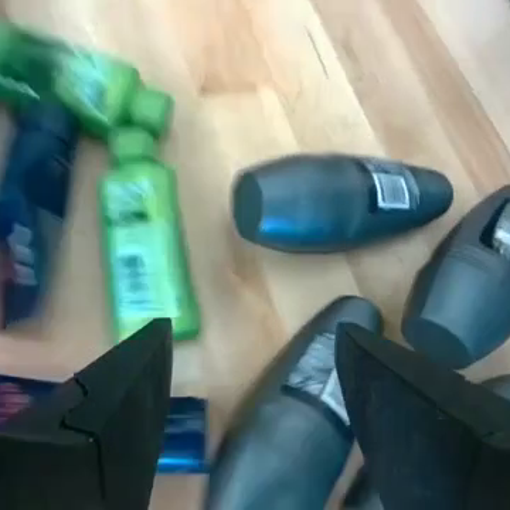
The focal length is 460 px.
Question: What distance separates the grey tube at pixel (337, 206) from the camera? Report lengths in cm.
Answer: 19.5 cm

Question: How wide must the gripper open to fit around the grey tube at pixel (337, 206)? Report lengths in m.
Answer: 0.043 m

